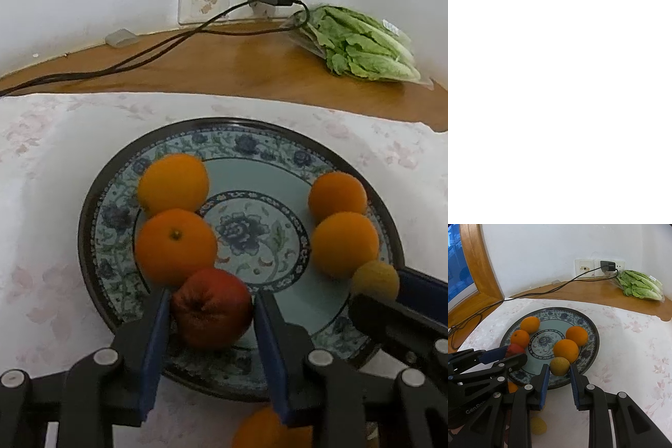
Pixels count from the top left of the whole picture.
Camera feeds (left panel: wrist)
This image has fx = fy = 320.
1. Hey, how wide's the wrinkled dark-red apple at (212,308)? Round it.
3 centimeters.
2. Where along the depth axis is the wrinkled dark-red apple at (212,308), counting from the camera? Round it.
11 centimeters.
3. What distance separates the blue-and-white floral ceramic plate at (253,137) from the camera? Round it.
21 centimeters.
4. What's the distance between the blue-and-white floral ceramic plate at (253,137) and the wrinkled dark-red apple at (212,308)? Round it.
14 centimeters.
